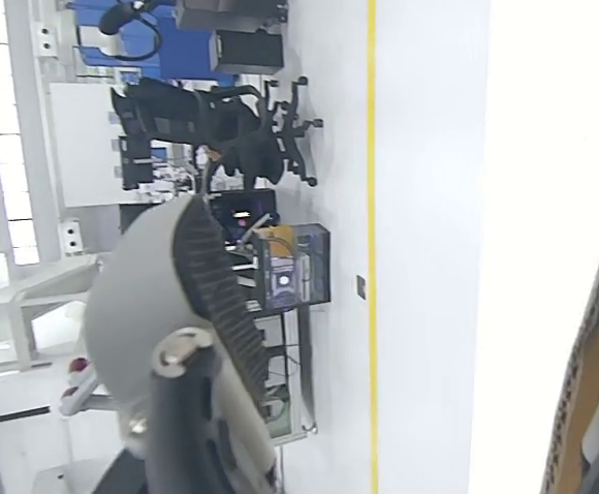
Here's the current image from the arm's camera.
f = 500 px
How far back from the lens is point column 364, row 308 (m)? Tell me briefly.
Close to 2.60 metres.
How far back from the lens is point column 266, row 151 (m)? Tell me briefly.
Close to 3.25 metres.
How far back from the lens is point column 341, row 173 (m)? Tell me briefly.
Close to 2.74 metres.
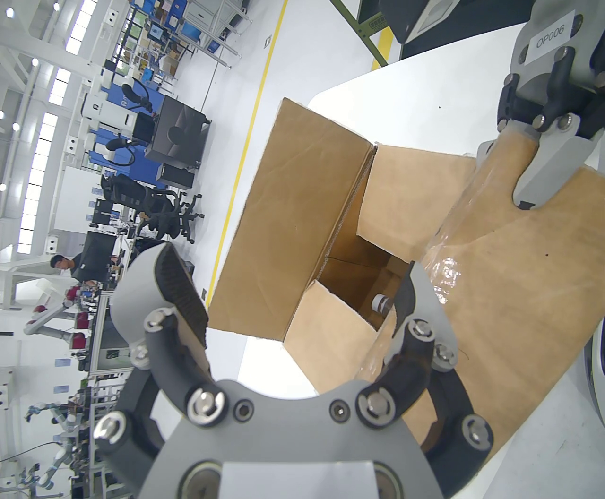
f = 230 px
How far back from the lens is point column 419, row 332 (m)? Tell me briefly.
Close to 0.08 metres.
How far back from the lens is point column 453, row 415 (m)? Tell me briefly.
Close to 0.07 metres.
How far back from the lens is point column 155, row 232 (m)? Tell me briefly.
Close to 3.85 metres.
